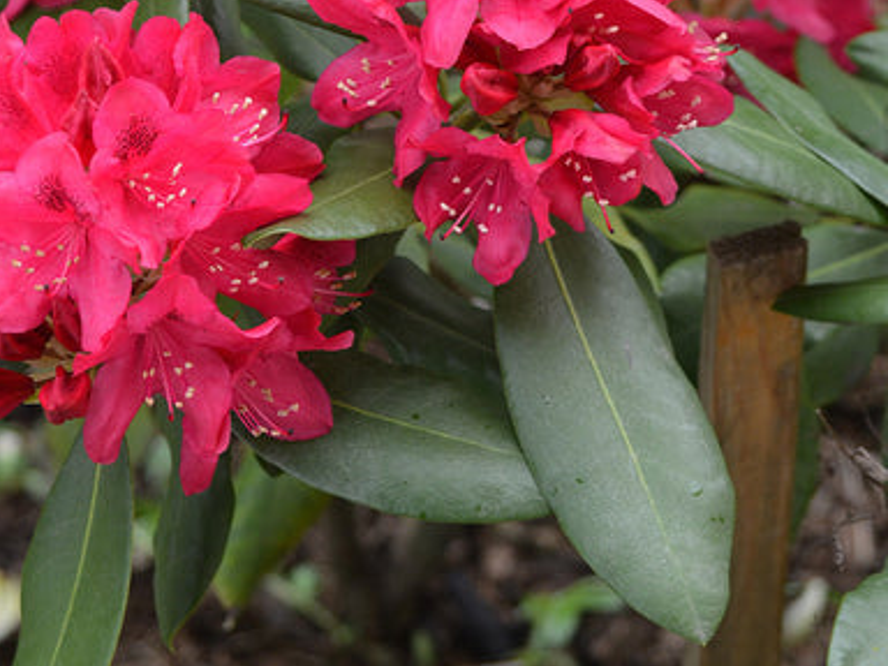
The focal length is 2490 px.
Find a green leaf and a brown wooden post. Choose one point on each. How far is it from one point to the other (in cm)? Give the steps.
Green leaf: pixel (616, 431), depth ≈ 66.8 cm
Brown wooden post: pixel (759, 502), depth ≈ 77.5 cm
Offset in the image plane ≈ 7.0 cm
Depth offset = 77.5 - 66.8 = 10.7 cm
Total distance = √(offset in the image plane² + depth offset²) = √(7.0² + 10.7²) = 12.8 cm
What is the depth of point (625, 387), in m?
0.68
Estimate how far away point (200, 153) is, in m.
0.64
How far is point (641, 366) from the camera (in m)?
0.68
